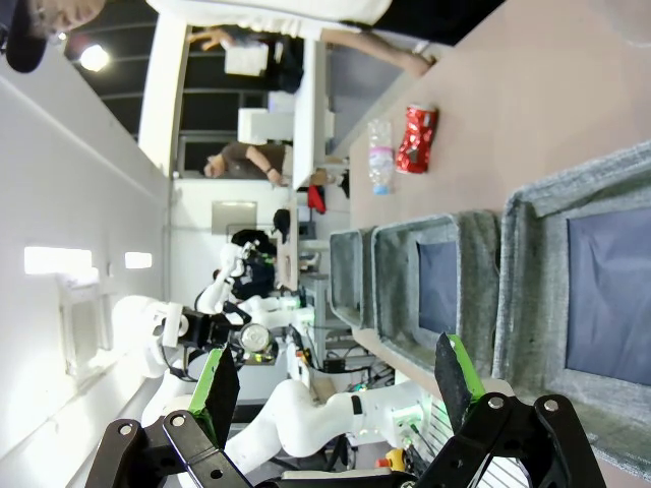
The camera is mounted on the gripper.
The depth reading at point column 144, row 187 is 4.46 meters.
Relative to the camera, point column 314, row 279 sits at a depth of 2.44 meters.
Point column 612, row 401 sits 0.25 meters from the camera.
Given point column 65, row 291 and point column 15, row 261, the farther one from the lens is point column 65, row 291.
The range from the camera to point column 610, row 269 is 0.27 meters.
